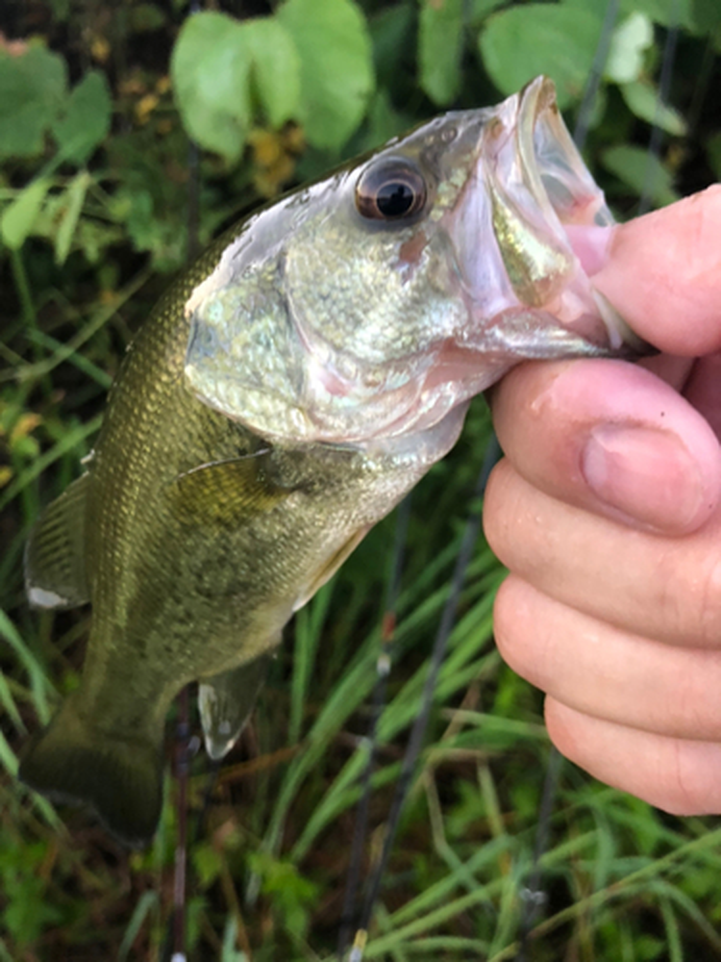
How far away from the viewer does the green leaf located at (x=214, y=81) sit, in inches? 12.3in
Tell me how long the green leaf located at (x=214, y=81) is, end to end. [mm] 50mm
